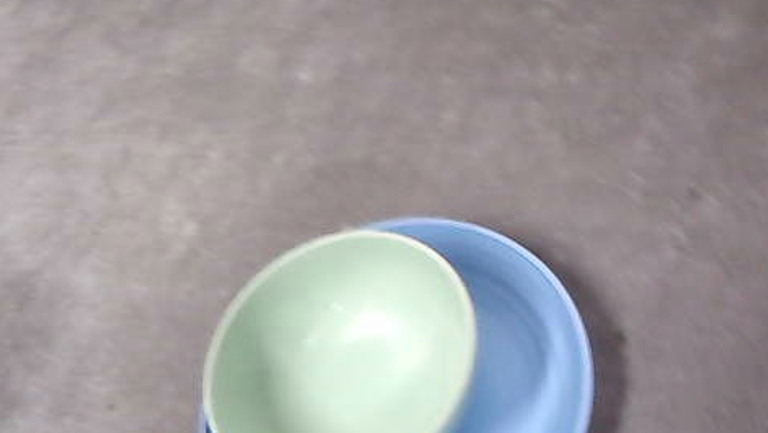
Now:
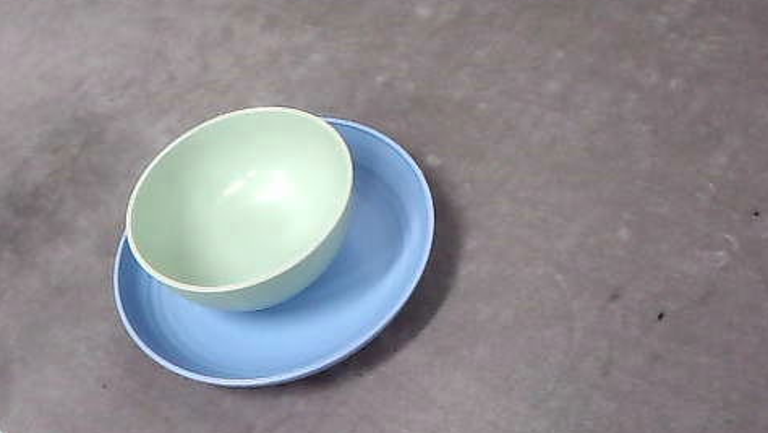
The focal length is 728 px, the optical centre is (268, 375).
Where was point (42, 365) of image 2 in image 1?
out of view
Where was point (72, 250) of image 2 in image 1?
[28, 421]
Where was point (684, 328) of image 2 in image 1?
[655, 348]
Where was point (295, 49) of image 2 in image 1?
[193, 151]
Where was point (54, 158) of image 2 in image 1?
out of view
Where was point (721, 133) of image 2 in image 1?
[638, 116]
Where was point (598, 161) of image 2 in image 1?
[516, 184]
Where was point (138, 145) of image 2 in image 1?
[68, 293]
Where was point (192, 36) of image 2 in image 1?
[94, 167]
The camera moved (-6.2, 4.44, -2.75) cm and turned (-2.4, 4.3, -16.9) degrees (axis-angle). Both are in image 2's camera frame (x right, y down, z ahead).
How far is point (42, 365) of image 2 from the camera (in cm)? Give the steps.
Match in image 1: out of view, so can't triangulate
Depth by eye ≈ 47.1 cm
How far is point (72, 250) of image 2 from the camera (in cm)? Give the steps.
Match in image 1: (28, 421)
Lens distortion: small
With the camera's turn undone = (28, 421) rotated by (2.4, -4.3, 16.9) degrees = (-32, 310)
Disparity in x = -32 - 72 = -104 px
Pixels from centre = -32 - 268 = -300 px
Depth = (focal length * move right - pixels from centre * move ahead) / disparity = (728 * (-6.2) - (-300) * (-2.75)) / (-104) = (-4513.6 - 825) / (-104) = -5338.6 / (-104) = 51.3 cm
